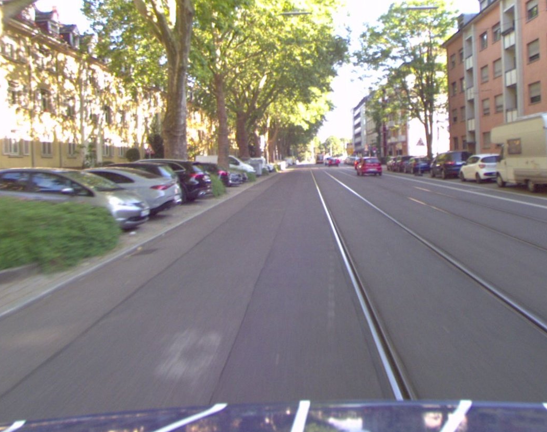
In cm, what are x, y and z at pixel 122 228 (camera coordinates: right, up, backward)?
(-321, -19, -1066)

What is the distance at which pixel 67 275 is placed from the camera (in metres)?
7.67

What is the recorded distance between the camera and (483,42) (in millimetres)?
39330

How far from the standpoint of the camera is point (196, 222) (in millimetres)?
13860

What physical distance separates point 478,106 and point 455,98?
7051 millimetres

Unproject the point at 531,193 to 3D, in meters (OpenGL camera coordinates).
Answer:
(10.11, 0.95, -17.89)

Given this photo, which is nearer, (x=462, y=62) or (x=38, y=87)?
(x=38, y=87)

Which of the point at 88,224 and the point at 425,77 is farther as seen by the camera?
the point at 425,77

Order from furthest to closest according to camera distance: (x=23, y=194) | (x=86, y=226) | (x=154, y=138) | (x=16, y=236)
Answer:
(x=154, y=138)
(x=23, y=194)
(x=86, y=226)
(x=16, y=236)

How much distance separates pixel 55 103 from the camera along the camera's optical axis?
111 ft

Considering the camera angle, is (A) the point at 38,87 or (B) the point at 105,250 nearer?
(B) the point at 105,250

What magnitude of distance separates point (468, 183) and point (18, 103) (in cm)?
2709

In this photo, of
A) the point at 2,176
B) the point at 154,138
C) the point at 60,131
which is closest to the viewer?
the point at 2,176

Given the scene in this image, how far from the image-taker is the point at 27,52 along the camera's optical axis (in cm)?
3055

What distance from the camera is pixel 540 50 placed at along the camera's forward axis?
29.1 metres

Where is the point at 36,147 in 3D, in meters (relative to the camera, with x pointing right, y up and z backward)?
(-15.27, 4.71, -31.92)

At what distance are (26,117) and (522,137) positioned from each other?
93.5 ft

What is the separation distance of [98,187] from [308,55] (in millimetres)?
28305

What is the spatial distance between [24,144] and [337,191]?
70.0 ft

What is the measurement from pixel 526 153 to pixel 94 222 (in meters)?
15.6

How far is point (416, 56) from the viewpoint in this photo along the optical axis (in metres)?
42.2

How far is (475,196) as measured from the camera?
55.4ft

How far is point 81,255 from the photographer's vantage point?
8.30 m
